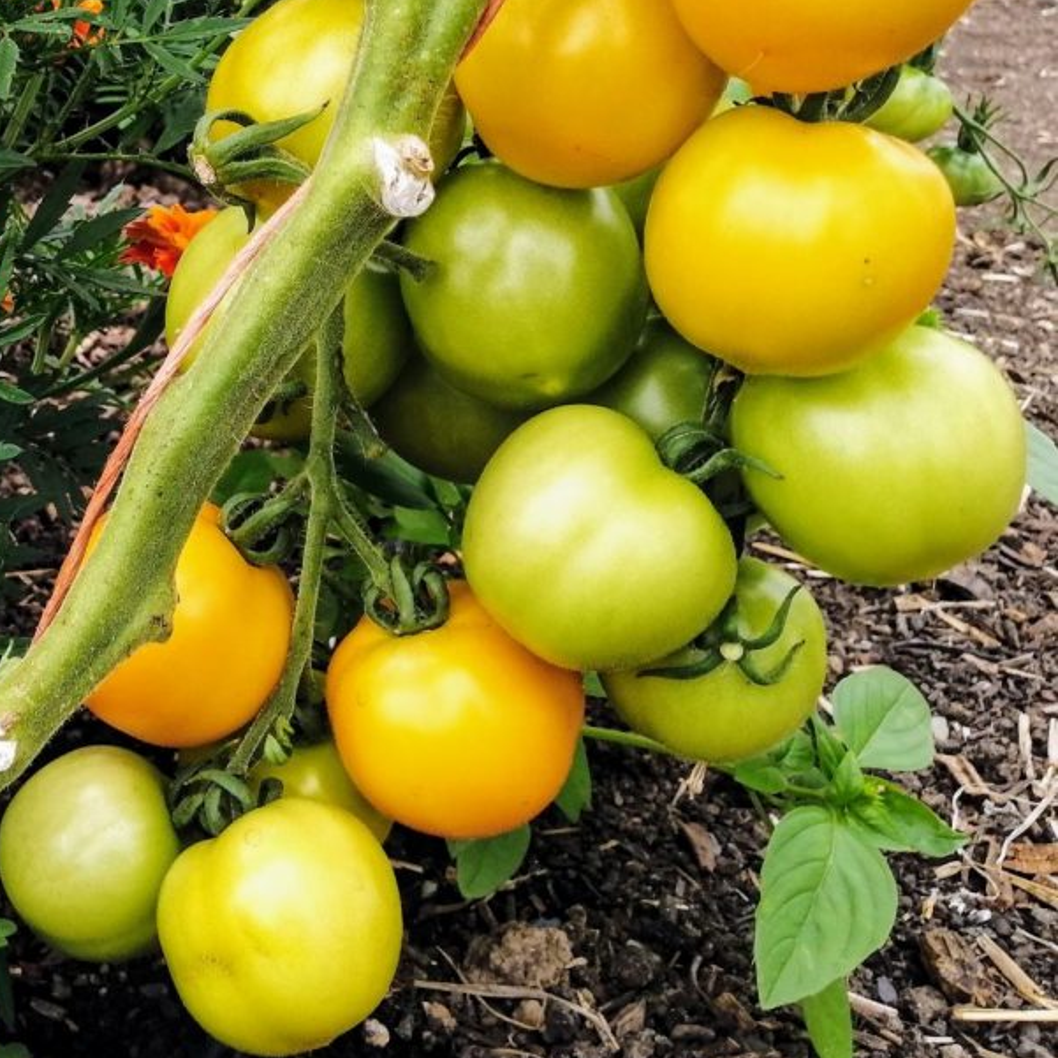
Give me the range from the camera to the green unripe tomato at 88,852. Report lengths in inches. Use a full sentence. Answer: From where the picture was taken, the green unripe tomato at 88,852 is about 22.4 inches away.
